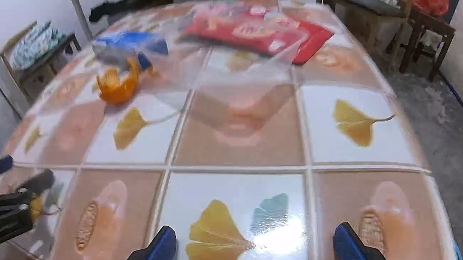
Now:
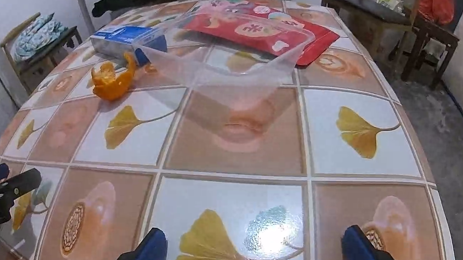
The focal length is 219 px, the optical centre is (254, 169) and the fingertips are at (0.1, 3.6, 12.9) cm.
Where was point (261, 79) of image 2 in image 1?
[259, 78]
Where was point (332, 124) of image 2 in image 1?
[329, 116]
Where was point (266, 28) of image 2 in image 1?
[262, 28]
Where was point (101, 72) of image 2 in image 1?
[106, 78]
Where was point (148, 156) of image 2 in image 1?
[156, 154]
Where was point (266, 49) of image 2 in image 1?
[263, 48]
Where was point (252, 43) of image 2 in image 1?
[249, 43]
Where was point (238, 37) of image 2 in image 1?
[235, 38]
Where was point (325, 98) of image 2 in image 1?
[321, 92]
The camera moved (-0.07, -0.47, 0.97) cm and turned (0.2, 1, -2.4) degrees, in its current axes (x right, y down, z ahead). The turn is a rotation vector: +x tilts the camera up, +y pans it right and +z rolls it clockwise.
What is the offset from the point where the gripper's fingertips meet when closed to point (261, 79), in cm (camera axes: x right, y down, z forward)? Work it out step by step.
Same point in image 1: (259, 78)
Lens distortion: small
Corrected for the turn = (259, 78) rotated by (-0.2, -1, 2.4) degrees = (259, 79)
Disparity in x = 259 - 261 = -2 px, too small to triangulate
Estimated depth: about 19.2 cm
Right of the camera: about 0.7 cm
Down from the camera: about -8.5 cm
From the fingertips = (right, down, depth) - fingertips = (0.7, -8.5, 19.2) - (0.1, 3.6, 12.9) = (0.6, -12.1, 6.3) cm
Is that point where the fingertips would close? no
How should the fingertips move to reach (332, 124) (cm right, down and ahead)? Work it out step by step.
Same point in image 1: (329, 116)
Lens distortion: small
Corrected for the turn = (329, 116) rotated by (-0.2, -1, 2.4) degrees = (327, 120)
Disparity in x = 327 - 332 = -5 px, too small to triangulate
Estimated depth: about 15.9 cm
Right of the camera: about 6.1 cm
Down from the camera: about -3.5 cm
From the fingertips = (right, down, depth) - fingertips = (6.1, -3.5, 15.9) - (0.1, 3.6, 12.9) = (6.0, -7.1, 3.0) cm
Is that point where the fingertips would close? no
